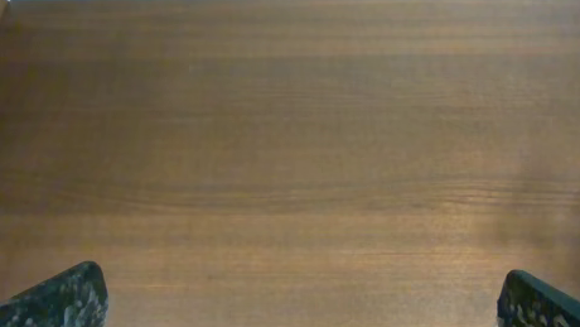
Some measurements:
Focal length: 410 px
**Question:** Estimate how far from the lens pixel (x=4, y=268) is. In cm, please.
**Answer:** The depth is 57.5 centimeters.

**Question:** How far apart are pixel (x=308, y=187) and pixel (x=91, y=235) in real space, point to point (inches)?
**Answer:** Around 12.2 inches.

